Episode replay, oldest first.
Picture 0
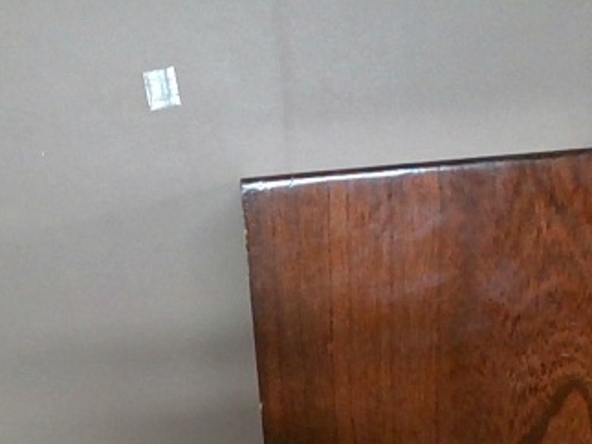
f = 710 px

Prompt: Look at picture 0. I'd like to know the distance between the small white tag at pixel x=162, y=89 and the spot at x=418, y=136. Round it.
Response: ~20 cm

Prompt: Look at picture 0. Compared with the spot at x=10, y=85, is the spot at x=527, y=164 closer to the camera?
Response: yes

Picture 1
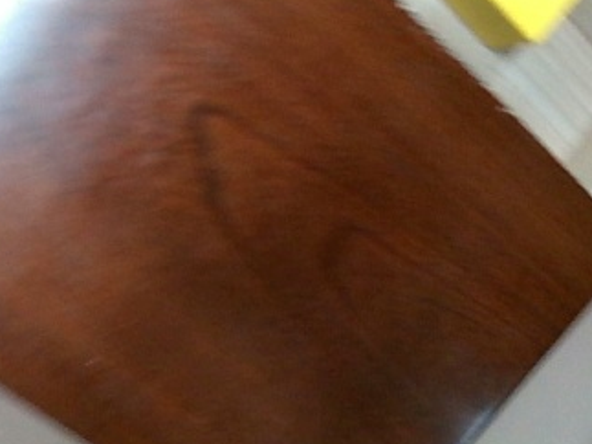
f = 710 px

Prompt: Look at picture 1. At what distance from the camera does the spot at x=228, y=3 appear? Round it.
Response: ~32 cm

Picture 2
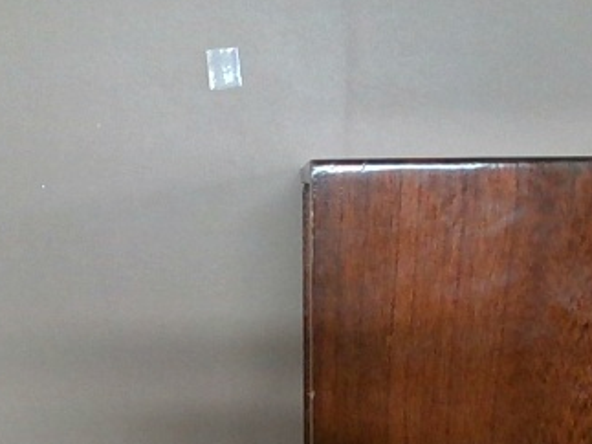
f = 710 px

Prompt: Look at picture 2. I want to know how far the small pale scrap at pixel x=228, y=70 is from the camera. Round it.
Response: ~54 cm

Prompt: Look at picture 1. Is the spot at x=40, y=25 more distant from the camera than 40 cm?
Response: no

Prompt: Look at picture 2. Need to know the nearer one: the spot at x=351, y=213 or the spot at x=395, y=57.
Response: the spot at x=351, y=213

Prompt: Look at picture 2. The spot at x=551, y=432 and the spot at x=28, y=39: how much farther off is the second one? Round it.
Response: ~19 cm

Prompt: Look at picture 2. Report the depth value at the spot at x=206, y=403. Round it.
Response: ~55 cm

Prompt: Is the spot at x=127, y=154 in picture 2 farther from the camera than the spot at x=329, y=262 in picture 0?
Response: yes

